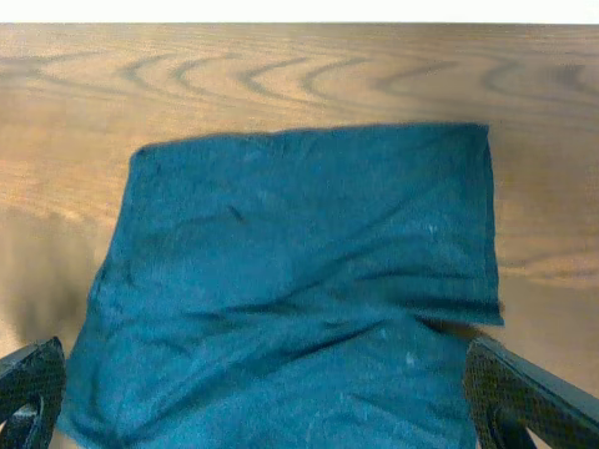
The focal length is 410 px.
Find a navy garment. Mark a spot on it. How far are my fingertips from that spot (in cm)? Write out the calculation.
Where the fingertips would meet: at (261, 371), depth ≈ 9.5 cm
Navy garment: at (303, 237), depth ≈ 52.3 cm
Ahead = object depth − fingertip depth = 52.3 − 9.5 = 42.8 cm
Right of the fingertips ≈ 5.4 cm
Down from the fingertips ≈ -1.6 cm
Straight-line distance = √(ahead² + right² + down²) = √(42.8² + 5.4² + (-1.6)²) = 43.2 cm
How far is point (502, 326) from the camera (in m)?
0.458
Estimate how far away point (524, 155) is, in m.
0.500
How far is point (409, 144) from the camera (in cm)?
53.1
